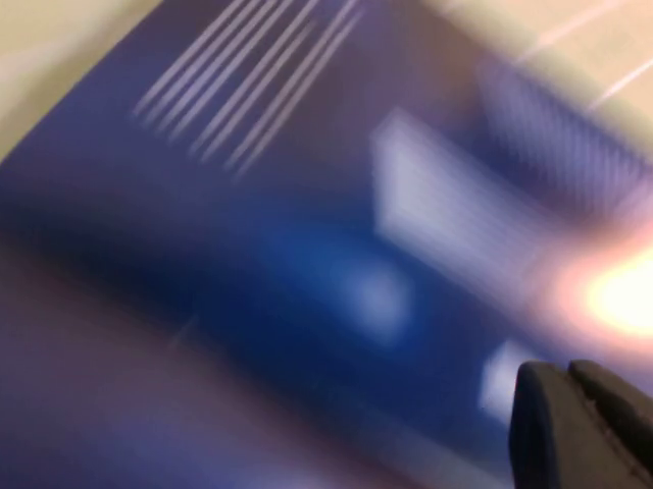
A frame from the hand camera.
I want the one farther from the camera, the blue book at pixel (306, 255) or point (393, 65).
point (393, 65)
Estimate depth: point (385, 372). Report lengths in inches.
9.7
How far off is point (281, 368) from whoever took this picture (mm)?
235
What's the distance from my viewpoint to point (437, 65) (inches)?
12.0
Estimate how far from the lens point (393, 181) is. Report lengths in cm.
27.3
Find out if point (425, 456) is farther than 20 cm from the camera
Yes
